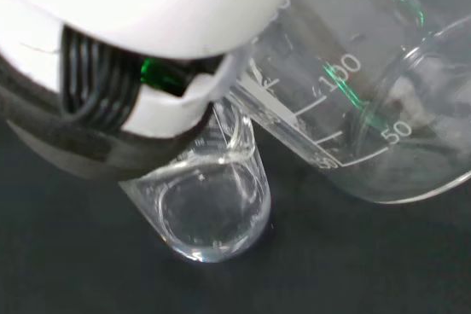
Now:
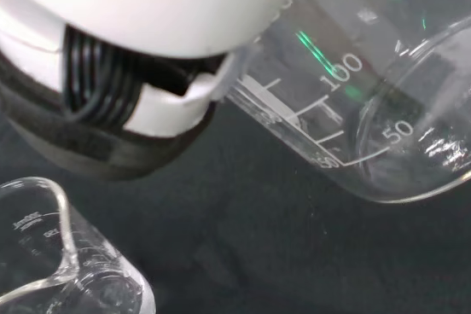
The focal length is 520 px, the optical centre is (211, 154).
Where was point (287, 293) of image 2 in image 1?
[421, 202]
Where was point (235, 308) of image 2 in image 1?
[360, 209]
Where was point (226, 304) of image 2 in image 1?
[349, 204]
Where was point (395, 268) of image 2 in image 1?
out of view
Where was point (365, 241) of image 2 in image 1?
out of view
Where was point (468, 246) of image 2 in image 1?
out of view
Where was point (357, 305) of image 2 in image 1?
out of view
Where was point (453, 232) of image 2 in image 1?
out of view
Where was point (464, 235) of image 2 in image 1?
out of view
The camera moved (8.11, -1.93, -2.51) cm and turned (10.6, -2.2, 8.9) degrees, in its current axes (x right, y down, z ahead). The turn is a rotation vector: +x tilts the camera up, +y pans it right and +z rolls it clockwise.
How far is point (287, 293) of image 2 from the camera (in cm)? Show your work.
Match in image 1: (421, 202)
Lens distortion: small
With the camera's turn undone = (421, 202) rotated by (-10.6, 2.2, -8.9) degrees = (464, 266)
Disparity in x = 464 - 287 = 177 px
Pixels from centre = 464 - 211 = 253 px
Depth = (focal length × move right - pixels from centre × move ahead) / disparity = (520 × 8.11 - 253 × (-2.51)) / 177 = (4217.2 - (-635.03)) / 177 = 4852.23 / 177 = 27.4 cm
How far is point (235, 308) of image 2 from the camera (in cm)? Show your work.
Match in image 1: (360, 209)
Lens distortion: small
With the camera's turn undone = (360, 209) rotated by (-10.6, 2.2, -8.9) degrees = (402, 283)
Disparity in x = 402 - 235 = 167 px
Pixels from centre = 402 - 211 = 191 px
Depth = (focal length × move right - pixels from centre × move ahead) / disparity = (520 × 8.11 - 191 × (-2.51)) / 167 = (4217.2 - (-479.41)) / 167 = 4696.61 / 167 = 28.1 cm
